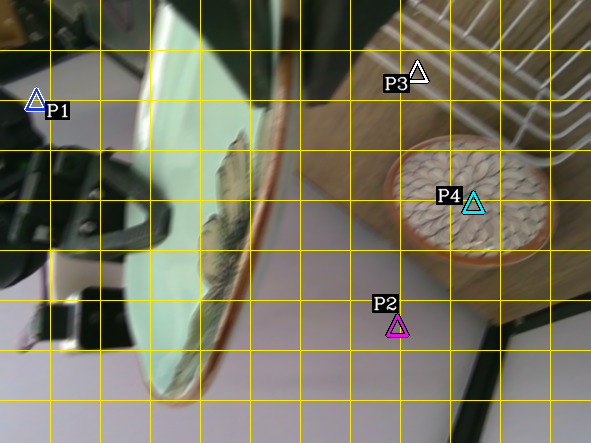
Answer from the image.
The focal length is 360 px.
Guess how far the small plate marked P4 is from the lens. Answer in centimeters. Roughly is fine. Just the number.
48
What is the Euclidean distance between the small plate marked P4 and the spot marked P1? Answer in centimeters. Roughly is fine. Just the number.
78
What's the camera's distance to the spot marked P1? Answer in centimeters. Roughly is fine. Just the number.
68
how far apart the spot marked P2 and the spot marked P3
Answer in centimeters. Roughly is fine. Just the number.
42
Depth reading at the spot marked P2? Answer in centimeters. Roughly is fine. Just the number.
63
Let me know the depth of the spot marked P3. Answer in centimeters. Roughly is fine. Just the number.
43
